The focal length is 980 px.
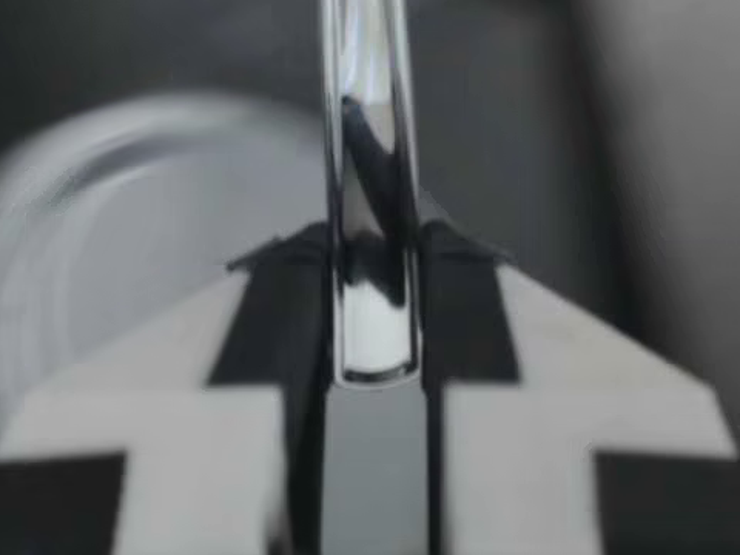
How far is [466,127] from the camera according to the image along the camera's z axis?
61.9 centimetres

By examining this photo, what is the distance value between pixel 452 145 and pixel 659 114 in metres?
0.211

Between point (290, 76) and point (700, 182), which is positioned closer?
point (290, 76)

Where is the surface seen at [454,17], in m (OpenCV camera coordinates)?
(0.058, -0.180, 0.676)

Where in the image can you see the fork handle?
(363, 100)

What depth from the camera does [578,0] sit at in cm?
78.0

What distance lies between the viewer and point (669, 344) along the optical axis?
2.070 feet

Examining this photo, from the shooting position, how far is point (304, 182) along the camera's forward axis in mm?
508

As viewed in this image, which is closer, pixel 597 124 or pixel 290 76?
pixel 290 76

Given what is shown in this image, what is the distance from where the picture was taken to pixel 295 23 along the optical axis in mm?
570

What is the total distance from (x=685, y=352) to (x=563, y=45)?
0.256m

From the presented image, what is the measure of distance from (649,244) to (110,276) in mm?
390

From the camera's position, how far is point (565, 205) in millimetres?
639

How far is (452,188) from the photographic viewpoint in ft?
1.902

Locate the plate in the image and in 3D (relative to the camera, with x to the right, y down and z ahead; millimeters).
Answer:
(110,241), at (-113, -16, 425)

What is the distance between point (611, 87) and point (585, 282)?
0.215 m

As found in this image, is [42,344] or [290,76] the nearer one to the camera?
[42,344]

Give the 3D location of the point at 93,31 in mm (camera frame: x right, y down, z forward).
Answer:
(-135, -120, 475)

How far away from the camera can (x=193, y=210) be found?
461 millimetres
